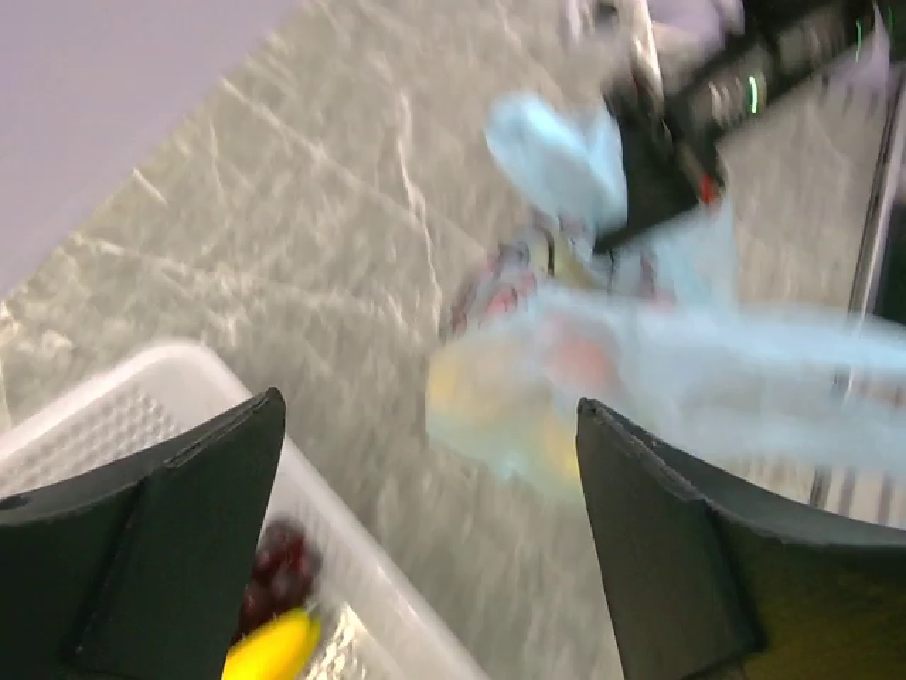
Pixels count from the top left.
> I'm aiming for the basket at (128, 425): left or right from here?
Left.
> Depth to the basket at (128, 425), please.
379 millimetres.
